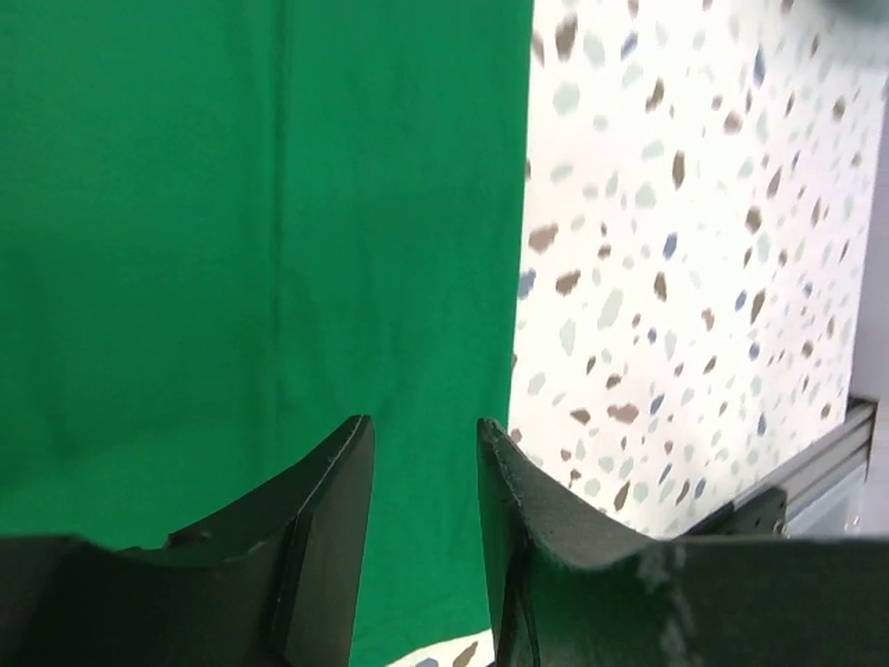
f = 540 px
Query: whats the distance to the green fabric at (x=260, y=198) from the gripper fingers
In inches, please. A rough figure will do. Just the number.
Result: 4
